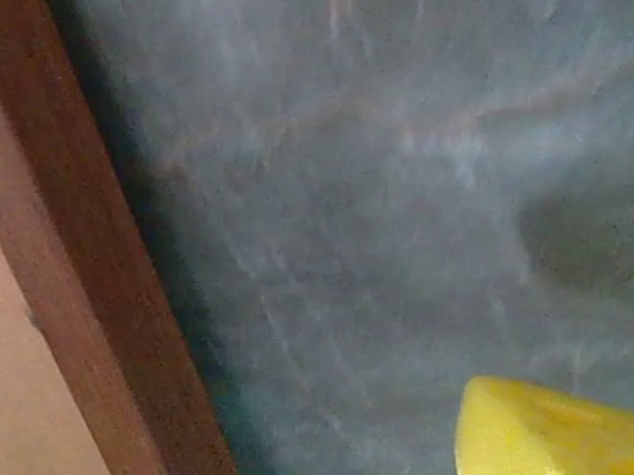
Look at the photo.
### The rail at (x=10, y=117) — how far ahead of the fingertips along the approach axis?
28 mm ahead.

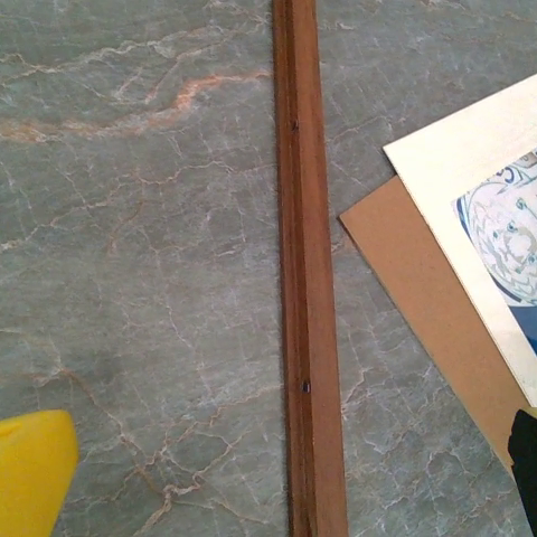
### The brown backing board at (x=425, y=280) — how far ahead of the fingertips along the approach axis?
160 mm ahead.

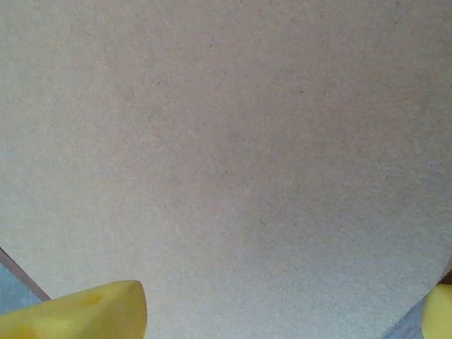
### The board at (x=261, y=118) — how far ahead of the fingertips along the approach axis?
32 mm ahead.

